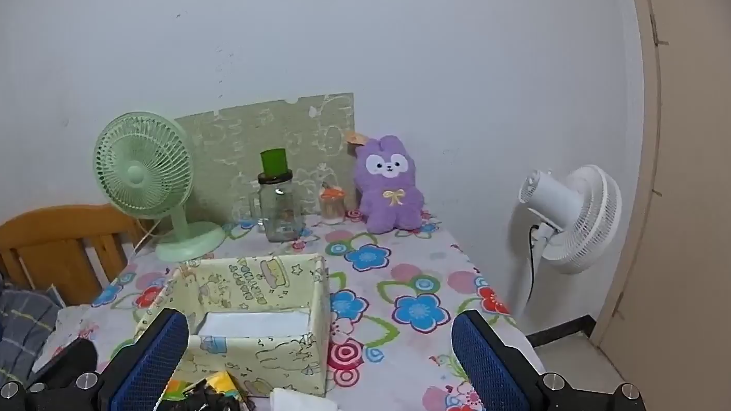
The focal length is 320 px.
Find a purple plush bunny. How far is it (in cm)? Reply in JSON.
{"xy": [392, 201], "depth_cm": 63.2}
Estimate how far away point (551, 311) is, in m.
0.970
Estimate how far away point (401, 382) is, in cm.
31.1
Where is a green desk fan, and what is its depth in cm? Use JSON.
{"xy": [141, 152], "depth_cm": 50.1}
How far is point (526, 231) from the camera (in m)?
0.827
